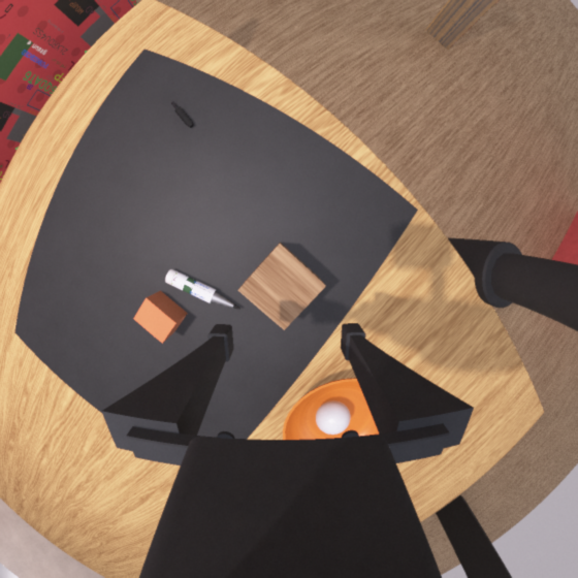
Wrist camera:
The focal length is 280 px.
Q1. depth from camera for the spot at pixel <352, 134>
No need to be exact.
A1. 11 in

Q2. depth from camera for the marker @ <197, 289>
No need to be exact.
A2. 11 in

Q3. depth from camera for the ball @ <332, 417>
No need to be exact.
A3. 12 in

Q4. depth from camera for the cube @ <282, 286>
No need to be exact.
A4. 10 in

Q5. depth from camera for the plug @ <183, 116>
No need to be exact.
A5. 10 in

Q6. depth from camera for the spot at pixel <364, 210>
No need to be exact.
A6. 12 in

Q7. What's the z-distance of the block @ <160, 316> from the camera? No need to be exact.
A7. 11 in

